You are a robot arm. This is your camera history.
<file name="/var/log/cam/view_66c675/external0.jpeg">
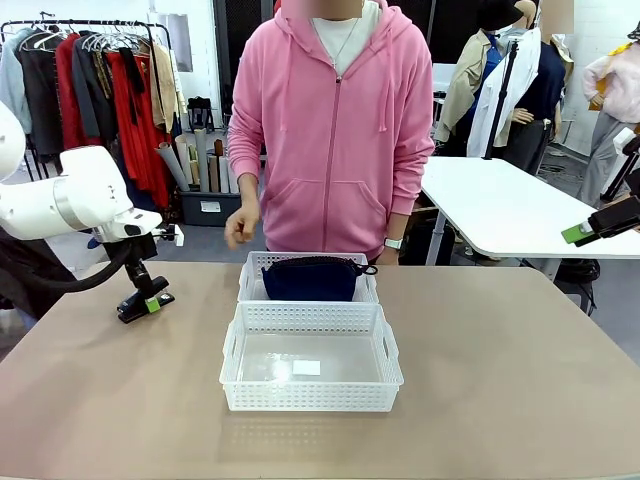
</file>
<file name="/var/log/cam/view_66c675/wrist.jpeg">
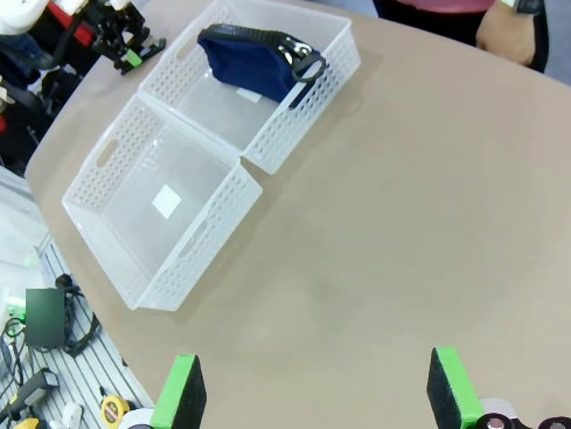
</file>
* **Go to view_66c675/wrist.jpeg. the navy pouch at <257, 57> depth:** 53.0 centimeters
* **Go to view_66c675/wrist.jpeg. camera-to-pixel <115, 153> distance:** 64.5 centimeters
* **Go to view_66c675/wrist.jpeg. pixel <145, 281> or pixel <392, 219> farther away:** pixel <145, 281>
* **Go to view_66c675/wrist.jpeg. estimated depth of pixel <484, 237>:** 38.0 centimeters
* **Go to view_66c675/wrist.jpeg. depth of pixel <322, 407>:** 39.1 centimeters
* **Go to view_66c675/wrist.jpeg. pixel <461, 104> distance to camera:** 44.5 centimeters
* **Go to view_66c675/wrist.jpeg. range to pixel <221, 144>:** 48.8 centimeters
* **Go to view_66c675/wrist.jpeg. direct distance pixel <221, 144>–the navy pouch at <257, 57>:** 13.5 centimeters
